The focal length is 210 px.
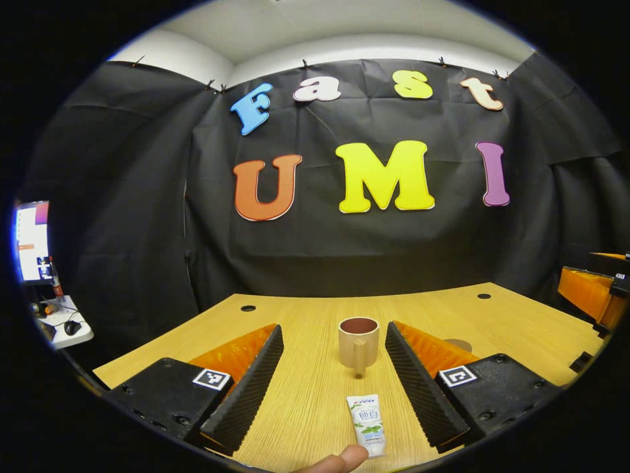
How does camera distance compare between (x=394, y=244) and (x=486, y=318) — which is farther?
(x=394, y=244)

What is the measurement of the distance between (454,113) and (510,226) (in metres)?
0.578

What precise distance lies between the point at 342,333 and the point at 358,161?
613mm

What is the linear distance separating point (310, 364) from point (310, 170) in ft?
2.227

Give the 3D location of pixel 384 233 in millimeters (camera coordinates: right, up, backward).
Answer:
(231, 12, -667)

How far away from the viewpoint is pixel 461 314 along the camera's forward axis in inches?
17.08

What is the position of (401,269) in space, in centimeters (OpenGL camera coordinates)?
(29.9, -13.1, -67.8)

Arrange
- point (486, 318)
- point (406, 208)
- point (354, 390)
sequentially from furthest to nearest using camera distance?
point (406, 208) → point (486, 318) → point (354, 390)

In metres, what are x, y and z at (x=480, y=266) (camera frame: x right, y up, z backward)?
(0.630, -0.128, -0.613)

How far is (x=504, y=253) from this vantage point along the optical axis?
1.846 ft

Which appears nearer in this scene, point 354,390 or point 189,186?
point 354,390

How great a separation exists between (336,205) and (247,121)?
2.019 feet

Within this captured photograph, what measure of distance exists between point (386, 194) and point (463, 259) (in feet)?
1.321

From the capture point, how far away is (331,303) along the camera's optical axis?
662 mm

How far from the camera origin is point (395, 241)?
0.661m

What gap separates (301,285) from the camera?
75.6 cm

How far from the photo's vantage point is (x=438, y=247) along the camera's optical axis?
25.08 inches

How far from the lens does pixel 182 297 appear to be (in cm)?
73.2

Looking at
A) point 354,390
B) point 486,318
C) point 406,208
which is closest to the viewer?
point 354,390

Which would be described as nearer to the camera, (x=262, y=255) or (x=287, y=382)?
(x=287, y=382)

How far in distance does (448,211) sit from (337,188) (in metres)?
0.402

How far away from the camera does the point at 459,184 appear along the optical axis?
0.597 m

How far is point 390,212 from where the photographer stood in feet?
2.188
